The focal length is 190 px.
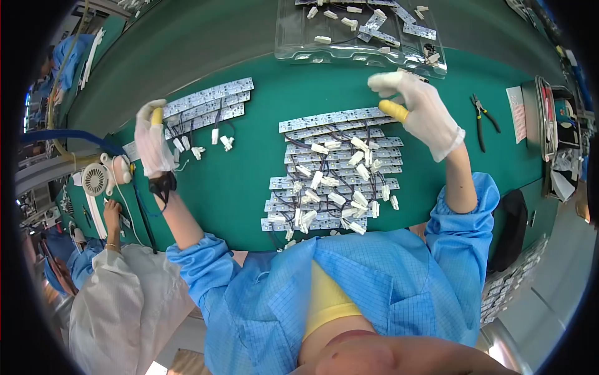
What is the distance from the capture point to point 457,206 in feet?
0.85

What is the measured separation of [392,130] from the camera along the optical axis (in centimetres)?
29.7

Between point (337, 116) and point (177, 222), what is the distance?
1.084 ft

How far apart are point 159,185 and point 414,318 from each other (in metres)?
0.37

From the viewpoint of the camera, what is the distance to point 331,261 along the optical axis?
8.91 inches

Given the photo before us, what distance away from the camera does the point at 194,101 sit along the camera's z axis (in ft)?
0.83

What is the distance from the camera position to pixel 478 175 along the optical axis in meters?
0.29

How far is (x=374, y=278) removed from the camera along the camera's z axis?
0.635 ft

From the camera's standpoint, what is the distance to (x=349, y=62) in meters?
0.28

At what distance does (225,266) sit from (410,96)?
388 mm

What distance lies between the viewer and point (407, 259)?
22.7 cm

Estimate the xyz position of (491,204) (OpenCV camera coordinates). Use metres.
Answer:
(0.342, 0.043, 0.235)

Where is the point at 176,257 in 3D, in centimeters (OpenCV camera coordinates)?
(-25.4, 14.6, 28.2)

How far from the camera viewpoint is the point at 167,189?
241mm

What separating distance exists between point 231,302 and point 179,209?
18.1cm

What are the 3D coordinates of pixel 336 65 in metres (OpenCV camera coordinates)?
(0.047, -0.203, 0.289)
